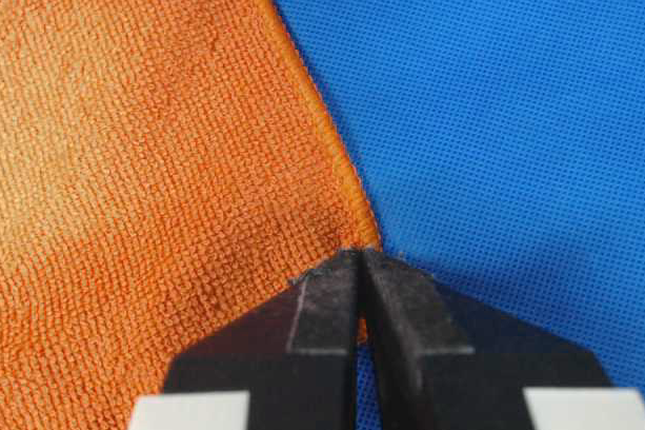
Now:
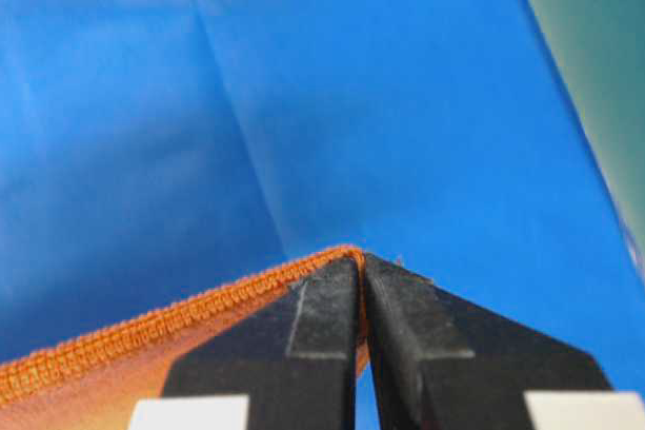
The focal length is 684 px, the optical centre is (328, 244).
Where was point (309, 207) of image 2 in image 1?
out of view
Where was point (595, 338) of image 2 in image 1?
out of view
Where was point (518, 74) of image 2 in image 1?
out of view
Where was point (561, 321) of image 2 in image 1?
out of view
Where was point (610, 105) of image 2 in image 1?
out of view
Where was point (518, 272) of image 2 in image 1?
out of view
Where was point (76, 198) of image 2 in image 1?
out of view
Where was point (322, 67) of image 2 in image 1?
out of view
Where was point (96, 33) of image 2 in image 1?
out of view
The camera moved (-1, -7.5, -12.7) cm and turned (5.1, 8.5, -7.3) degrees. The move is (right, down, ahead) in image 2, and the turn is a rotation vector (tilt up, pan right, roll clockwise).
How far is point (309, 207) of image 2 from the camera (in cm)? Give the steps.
Same point in image 1: out of view, so can't triangulate
Depth by eye ≈ 32.6 cm
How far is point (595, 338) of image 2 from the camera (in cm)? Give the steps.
Same point in image 1: out of view, so can't triangulate
Depth by eye ≈ 33.2 cm
